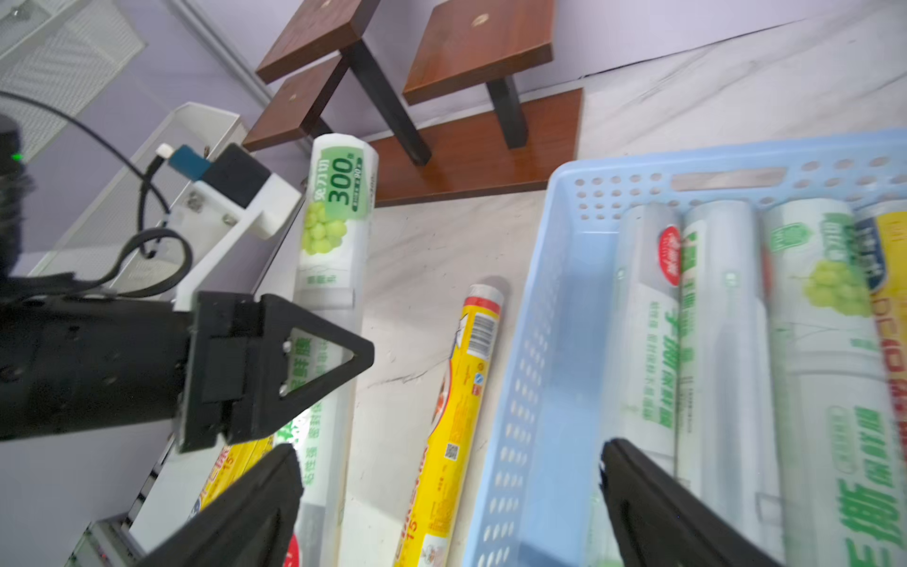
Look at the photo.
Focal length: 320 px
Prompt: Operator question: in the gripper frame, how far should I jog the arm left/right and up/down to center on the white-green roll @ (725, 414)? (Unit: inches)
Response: 6.8 inches right, 2.8 inches down.

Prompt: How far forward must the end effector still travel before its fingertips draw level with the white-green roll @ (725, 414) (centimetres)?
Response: 8.1 centimetres.

